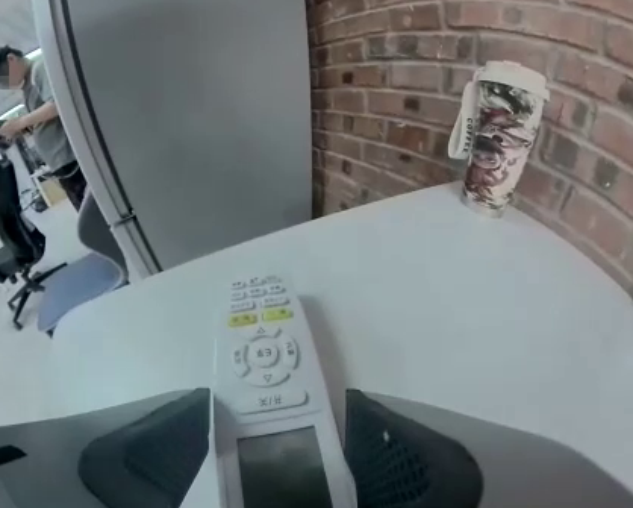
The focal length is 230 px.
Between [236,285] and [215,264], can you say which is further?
[215,264]

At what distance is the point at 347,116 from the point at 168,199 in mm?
468

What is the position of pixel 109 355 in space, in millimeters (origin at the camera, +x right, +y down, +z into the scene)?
(-139, 67, 107)

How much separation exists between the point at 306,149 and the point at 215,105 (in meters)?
0.257

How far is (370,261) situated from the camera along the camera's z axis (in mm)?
196

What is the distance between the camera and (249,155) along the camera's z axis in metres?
0.506

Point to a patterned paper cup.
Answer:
[497,140]

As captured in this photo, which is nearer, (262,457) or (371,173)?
(262,457)

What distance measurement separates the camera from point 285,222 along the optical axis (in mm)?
675

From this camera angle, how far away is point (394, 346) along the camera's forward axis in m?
0.133

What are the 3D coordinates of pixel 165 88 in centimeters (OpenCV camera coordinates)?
(-26.3, -32.2, 32.8)

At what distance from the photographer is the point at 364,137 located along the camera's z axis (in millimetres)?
530

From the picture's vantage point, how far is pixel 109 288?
55.4 centimetres

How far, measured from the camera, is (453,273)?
0.619 ft

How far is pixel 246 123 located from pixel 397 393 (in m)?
0.543

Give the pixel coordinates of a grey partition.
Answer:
[183, 61]

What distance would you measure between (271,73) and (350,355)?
1.844ft

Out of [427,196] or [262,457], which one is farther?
[427,196]

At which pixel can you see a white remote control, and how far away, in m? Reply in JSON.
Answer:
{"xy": [271, 417], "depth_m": 0.077}

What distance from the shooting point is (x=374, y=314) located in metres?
0.151
